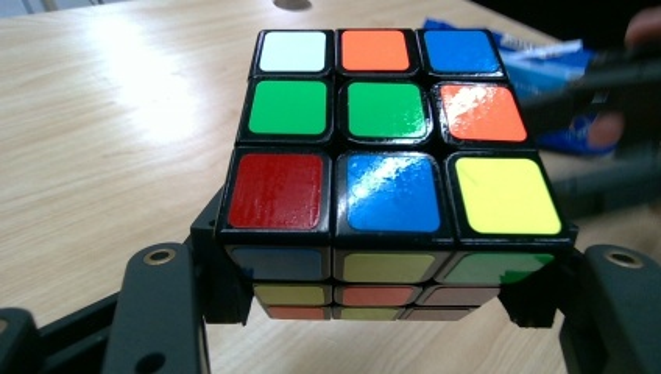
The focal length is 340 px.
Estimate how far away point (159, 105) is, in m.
0.27
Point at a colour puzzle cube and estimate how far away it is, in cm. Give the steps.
Pixel: (388, 214)
Edges: (228, 175), (544, 175)
Span in the image = 544 - 228 = 316 px
Real span ~ 6.2 cm
Depth = focal length * real span / span in the image = 340 * 6.2 / 316 = 6.7 cm
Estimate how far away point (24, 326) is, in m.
0.06
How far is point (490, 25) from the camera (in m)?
0.45
